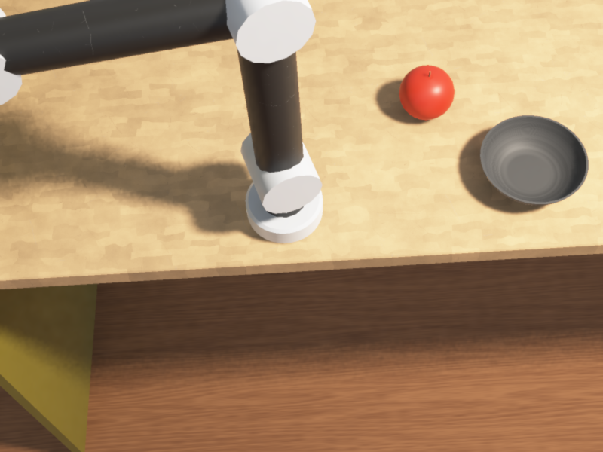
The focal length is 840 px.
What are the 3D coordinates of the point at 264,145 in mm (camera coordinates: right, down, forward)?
(-43, -93, 966)

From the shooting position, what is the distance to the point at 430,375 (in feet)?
6.370

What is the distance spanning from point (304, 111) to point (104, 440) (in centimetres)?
103.0

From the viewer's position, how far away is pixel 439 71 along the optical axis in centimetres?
117.6

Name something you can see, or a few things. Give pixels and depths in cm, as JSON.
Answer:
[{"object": "bowl", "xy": [534, 160], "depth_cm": 117.6}]

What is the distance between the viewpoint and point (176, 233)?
1.141 metres

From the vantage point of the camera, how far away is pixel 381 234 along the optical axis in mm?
1130

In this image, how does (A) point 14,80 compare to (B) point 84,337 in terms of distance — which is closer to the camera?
(A) point 14,80

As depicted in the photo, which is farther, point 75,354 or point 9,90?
point 75,354

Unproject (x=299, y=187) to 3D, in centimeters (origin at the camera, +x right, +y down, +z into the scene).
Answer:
(-0.2, -4.8, 102.8)

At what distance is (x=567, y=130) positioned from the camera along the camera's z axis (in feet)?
3.793

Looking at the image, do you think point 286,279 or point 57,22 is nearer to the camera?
point 57,22

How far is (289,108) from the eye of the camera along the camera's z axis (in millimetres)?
910

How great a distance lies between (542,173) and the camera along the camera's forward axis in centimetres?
116.4

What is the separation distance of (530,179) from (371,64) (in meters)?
0.301

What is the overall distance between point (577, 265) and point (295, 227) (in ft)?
3.908

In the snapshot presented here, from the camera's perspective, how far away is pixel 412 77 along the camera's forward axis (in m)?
1.174

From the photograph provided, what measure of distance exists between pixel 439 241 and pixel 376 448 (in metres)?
0.881
